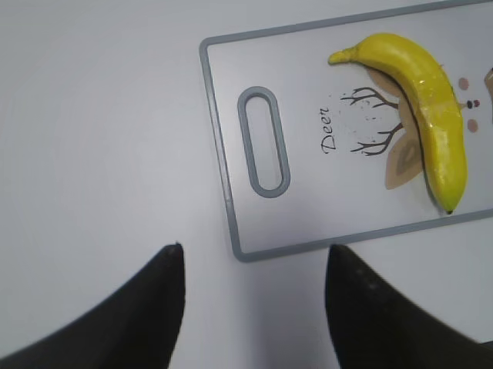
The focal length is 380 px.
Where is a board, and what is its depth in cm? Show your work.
Pixel: (308, 77)
Opposite edges: (344, 17), (379, 237)
Size in the image = sqrt((379 - 344)^2 + (237 - 17)^2) = 223 px
Real size: about 22.3 cm
Depth = focal length * real size / size in the image = 380 * 22.3 / 223 = 38.0 cm
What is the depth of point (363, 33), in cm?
38.4
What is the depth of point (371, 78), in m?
0.382
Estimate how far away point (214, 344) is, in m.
0.370
